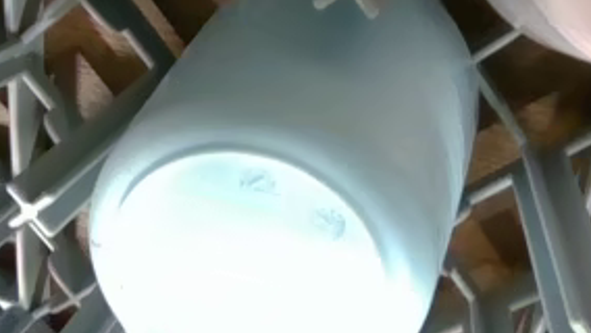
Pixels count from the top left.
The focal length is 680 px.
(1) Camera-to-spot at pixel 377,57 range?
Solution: about 11.7 cm
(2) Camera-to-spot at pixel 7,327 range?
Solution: about 24.2 cm
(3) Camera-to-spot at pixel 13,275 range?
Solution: about 25.1 cm
